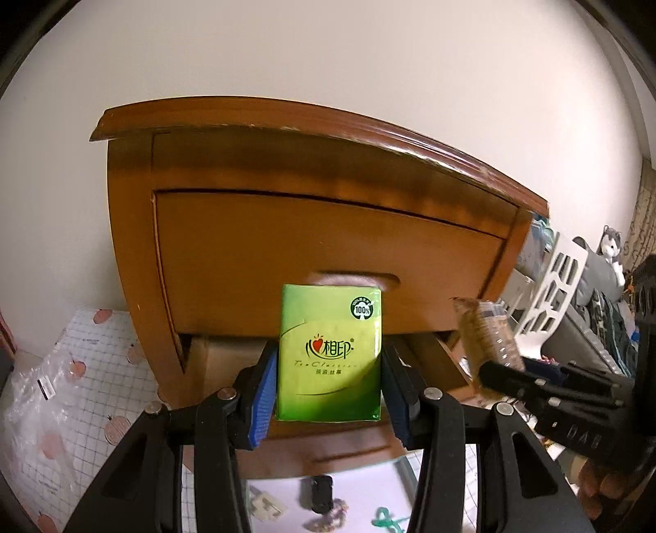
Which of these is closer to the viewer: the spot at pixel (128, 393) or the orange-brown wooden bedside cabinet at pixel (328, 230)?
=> orange-brown wooden bedside cabinet at pixel (328, 230)
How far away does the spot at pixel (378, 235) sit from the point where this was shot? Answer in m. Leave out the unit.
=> 0.224
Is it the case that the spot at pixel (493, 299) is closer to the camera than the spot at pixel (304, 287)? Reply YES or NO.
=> NO
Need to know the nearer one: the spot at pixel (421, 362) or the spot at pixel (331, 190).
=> spot at pixel (331, 190)
